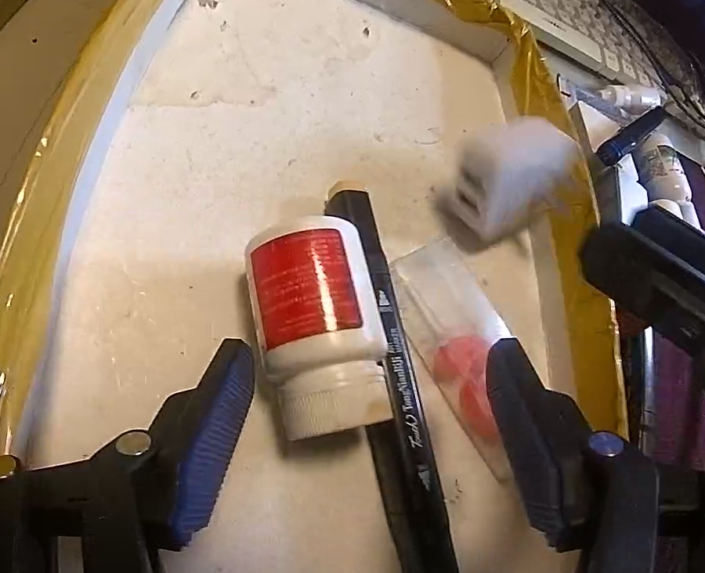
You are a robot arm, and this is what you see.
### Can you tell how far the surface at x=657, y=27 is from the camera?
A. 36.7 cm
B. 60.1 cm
A.

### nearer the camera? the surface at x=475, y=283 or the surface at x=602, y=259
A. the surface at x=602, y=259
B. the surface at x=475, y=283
A.

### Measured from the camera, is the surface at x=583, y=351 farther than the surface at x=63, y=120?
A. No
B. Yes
B.

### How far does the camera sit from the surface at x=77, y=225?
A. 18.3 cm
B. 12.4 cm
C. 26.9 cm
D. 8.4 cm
B.

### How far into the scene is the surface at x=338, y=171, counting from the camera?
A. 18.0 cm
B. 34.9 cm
A.

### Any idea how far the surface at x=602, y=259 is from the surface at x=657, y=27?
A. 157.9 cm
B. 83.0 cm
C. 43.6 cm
C.

